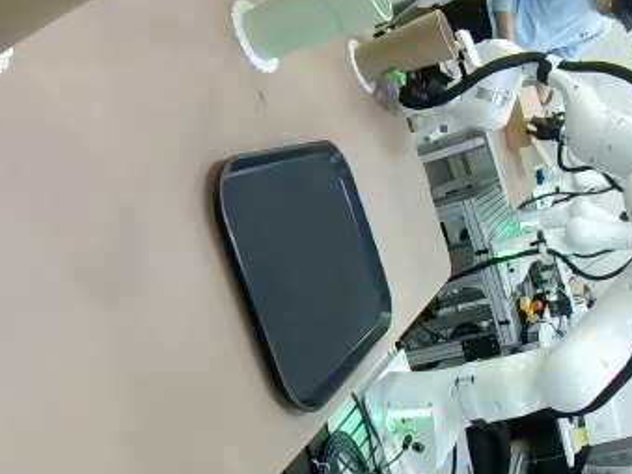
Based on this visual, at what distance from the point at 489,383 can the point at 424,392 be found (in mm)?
119

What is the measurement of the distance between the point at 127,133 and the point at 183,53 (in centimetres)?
14.5

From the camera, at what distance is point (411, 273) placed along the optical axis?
1.063 meters

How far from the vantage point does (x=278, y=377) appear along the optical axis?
616 millimetres

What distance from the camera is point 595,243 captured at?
2.600 metres

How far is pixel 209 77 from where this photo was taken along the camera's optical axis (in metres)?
0.672

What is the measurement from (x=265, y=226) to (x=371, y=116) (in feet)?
1.584

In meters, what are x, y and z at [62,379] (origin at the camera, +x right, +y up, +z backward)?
(-0.164, -0.088, -0.404)

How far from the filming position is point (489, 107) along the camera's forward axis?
1.250m

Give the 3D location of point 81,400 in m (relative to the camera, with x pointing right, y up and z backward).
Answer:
(-0.155, -0.104, -0.414)

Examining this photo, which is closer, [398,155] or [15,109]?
[15,109]

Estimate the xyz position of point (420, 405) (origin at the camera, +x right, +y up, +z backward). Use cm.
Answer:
(18.3, -29.4, -114.1)

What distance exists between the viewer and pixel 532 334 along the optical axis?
266.5 cm

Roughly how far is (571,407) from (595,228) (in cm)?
177.8

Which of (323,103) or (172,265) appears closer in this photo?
(172,265)

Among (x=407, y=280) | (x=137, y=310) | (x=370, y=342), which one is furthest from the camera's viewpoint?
(x=407, y=280)

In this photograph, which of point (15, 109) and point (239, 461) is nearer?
point (15, 109)

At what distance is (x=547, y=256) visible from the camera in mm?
2760

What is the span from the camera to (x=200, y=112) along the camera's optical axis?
639 mm

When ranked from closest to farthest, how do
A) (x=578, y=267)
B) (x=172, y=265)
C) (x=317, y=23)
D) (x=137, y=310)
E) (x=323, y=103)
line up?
(x=137, y=310)
(x=172, y=265)
(x=317, y=23)
(x=323, y=103)
(x=578, y=267)

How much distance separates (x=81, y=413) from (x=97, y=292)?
8.9cm

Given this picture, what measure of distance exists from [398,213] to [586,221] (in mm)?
1834

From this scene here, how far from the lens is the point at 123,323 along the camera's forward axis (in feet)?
1.545
